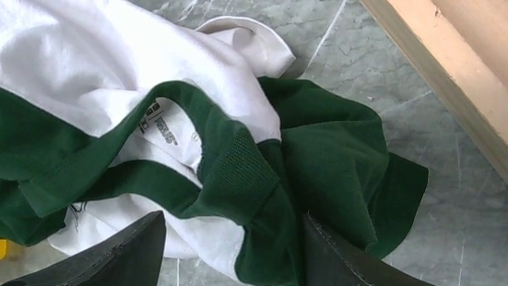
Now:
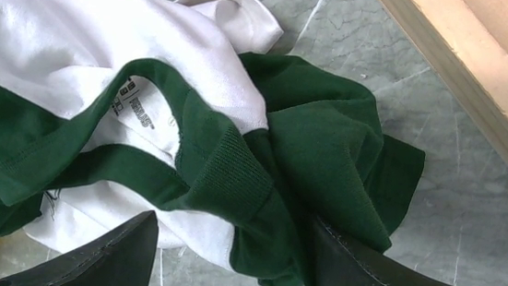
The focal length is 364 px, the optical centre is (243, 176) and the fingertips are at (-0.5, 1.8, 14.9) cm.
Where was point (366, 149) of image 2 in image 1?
[371, 163]
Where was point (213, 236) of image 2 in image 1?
[223, 245]
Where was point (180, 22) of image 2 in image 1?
[206, 46]
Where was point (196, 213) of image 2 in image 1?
[209, 221]
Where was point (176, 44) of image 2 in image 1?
[203, 65]
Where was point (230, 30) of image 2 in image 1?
[247, 56]
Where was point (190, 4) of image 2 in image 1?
[209, 32]
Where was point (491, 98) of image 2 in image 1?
[487, 121]
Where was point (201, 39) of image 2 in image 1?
[226, 59]
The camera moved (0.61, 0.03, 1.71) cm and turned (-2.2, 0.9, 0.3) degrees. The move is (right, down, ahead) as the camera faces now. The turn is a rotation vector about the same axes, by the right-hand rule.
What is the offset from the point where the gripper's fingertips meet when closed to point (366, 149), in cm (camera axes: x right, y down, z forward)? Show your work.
In image 1: (371, 163)
Lens distortion: small
Corrected for the turn = (371, 163) rotated by (2.2, -0.9, -0.3) degrees = (365, 148)
Parallax in x = 365 - 366 = -1 px, too small to triangulate
Depth by eye ~ 16.2 cm
Right of the camera = (x - centre x) * depth / focal length = (366 - 243) * 16.2 / 364 = 5.5 cm
Down from the camera = (y - centre y) * depth / focal length = (149 - 176) * 16.2 / 364 = -1.2 cm
From the fingertips = (right, down, depth) - fingertips = (5.5, -1.2, 16.2) - (-0.5, 1.8, 14.9) = (6.0, -3.0, 1.3) cm
Between the fingers? no
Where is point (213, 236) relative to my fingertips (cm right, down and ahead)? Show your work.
In image 1: (223, 245)
Lens distortion: small
Corrected for the turn = (223, 245) rotated by (2.2, -0.9, -0.3) degrees = (218, 231)
Parallax in x = 218 - 213 = 5 px, too small to triangulate
Depth by eye ~ 19.1 cm
Right of the camera = (x - centre x) * depth / focal length = (213 - 243) * 19.1 / 364 = -1.6 cm
Down from the camera = (y - centre y) * depth / focal length = (236 - 176) * 19.1 / 364 = 3.1 cm
From the fingertips = (right, down, depth) - fingertips = (-1.6, 3.1, 19.1) - (-0.5, 1.8, 14.9) = (-1.1, 1.3, 4.2) cm
Between the fingers? no
